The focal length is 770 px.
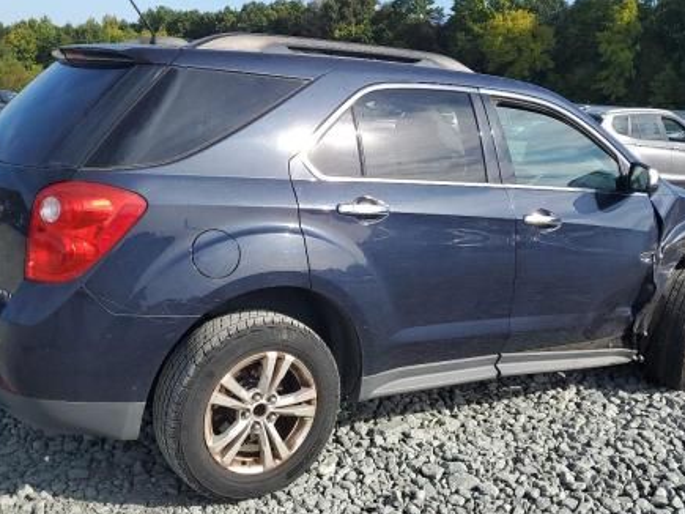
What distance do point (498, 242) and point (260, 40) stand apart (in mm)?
1437

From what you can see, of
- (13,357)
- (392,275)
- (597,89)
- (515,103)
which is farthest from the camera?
(597,89)

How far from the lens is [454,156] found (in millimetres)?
3648

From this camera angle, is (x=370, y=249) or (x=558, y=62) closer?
(x=370, y=249)

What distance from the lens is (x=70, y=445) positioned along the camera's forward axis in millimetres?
3586

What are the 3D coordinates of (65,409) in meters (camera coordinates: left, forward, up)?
(1.03, 2.85, -0.57)

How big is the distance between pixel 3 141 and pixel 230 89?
0.99 meters

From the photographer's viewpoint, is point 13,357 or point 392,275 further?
point 392,275

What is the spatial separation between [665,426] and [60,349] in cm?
312

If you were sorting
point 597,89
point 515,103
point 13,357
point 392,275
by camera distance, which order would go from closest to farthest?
point 13,357 < point 392,275 < point 515,103 < point 597,89

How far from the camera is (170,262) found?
2.83m

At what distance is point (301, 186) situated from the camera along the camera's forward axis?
10.2ft

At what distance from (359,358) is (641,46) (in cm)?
7364

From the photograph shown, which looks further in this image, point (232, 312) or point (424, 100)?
point (424, 100)

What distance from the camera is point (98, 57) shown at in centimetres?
323

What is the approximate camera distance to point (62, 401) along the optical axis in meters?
2.84

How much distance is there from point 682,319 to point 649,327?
0.61 feet

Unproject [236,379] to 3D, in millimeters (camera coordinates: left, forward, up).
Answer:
(427, 3098, -494)

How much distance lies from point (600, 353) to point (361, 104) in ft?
6.74

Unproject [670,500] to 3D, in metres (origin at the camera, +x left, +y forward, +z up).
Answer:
(-1.44, 3.36, -1.07)

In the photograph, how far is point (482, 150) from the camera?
147 inches

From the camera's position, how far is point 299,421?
3.23m

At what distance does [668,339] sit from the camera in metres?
4.48
